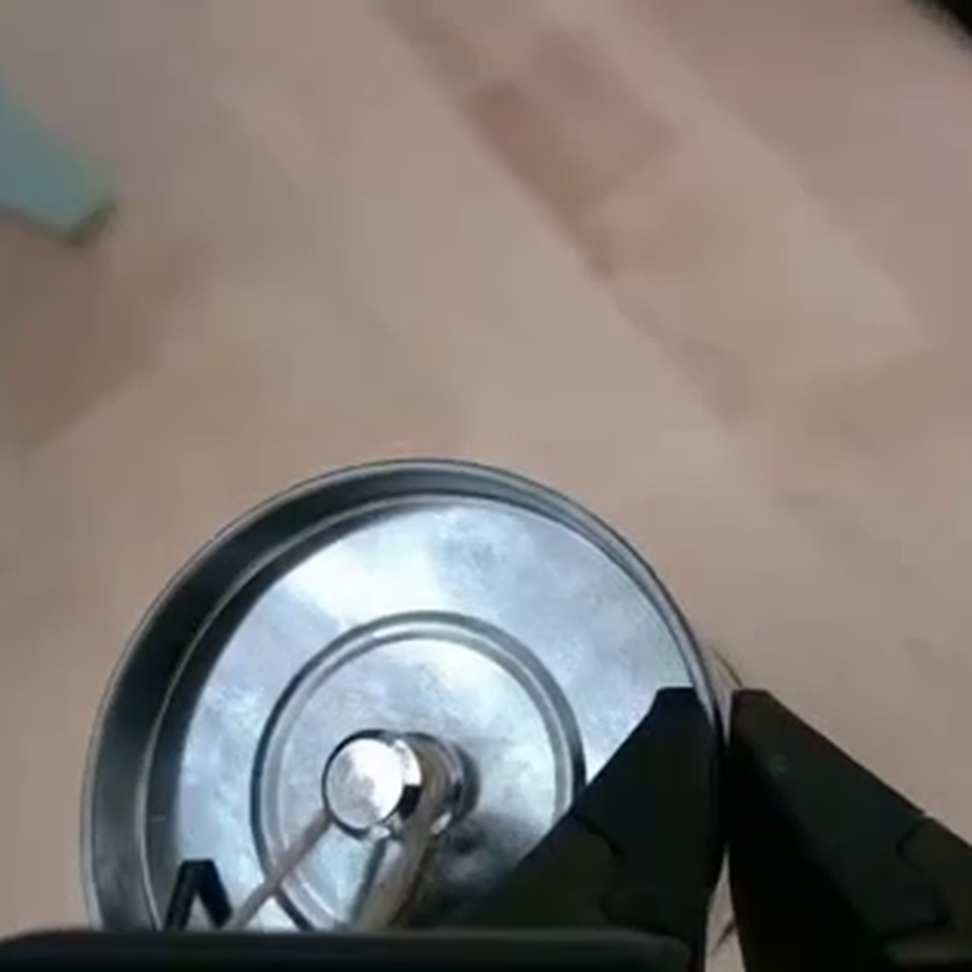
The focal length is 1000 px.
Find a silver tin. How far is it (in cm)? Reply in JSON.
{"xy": [418, 599], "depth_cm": 12.3}
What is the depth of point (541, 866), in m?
0.066
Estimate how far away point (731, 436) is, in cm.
19.5
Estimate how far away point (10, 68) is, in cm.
25.6
